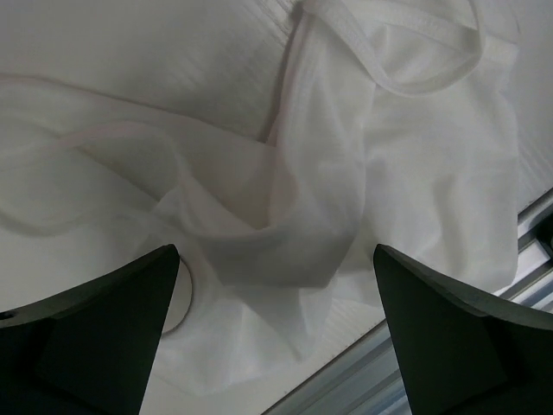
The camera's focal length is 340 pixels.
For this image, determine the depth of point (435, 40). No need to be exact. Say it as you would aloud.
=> sixteen centimetres
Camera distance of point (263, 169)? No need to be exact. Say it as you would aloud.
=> sixteen centimetres
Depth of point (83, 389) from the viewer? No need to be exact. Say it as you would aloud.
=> eight centimetres
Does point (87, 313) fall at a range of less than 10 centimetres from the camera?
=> yes
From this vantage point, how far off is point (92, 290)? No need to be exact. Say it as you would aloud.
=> nine centimetres
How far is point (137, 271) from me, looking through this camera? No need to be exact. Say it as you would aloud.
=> eleven centimetres
